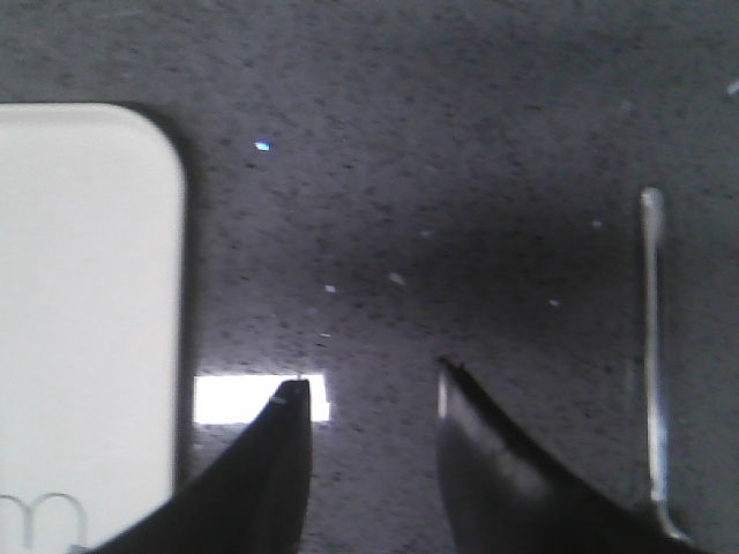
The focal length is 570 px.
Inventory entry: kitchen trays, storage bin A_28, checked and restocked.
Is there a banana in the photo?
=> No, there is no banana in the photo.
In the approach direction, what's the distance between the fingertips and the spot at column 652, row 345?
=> about 11.8 centimetres
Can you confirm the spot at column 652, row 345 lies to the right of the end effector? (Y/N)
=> Y
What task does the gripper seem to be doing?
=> It seems to be reaching down toward a dark speckled surface, though the exact task isn't clear.
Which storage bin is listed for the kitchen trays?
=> Bin A_28
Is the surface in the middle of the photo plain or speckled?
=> It is speckled, with small light flecks on a dark background.
